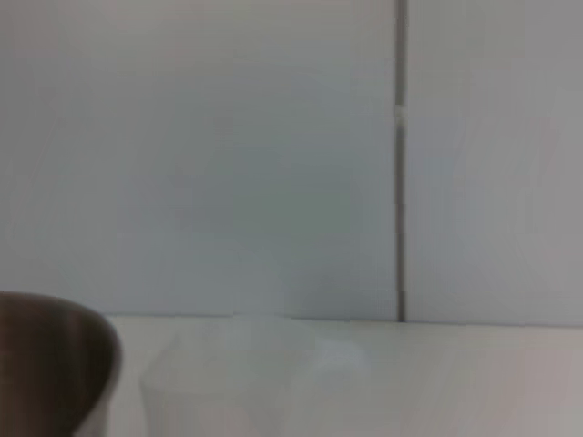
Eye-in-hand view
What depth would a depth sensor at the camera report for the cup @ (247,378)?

Its depth is about 36.7 centimetres.

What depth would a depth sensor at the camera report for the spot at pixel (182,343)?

Its depth is about 42.8 centimetres.

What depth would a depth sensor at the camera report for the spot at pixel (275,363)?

Its depth is about 38.6 centimetres.

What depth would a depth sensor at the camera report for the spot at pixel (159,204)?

Its depth is about 45.2 centimetres.

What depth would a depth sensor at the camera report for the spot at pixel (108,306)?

Its depth is about 49.0 centimetres.

